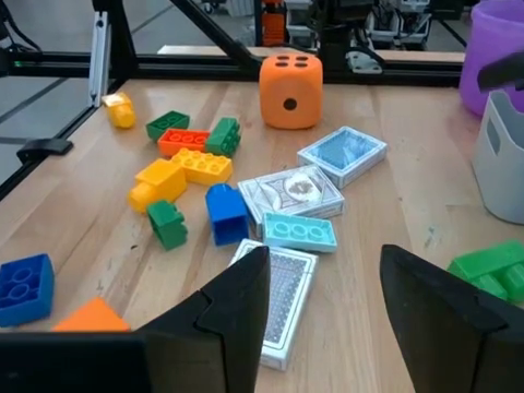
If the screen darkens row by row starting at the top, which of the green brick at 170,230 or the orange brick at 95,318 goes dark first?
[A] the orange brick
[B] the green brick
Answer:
B
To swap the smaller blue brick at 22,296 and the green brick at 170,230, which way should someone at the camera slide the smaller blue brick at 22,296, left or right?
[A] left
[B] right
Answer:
B
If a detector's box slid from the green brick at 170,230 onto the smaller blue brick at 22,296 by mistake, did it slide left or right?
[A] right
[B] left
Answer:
B
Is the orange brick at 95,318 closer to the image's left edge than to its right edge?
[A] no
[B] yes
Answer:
B
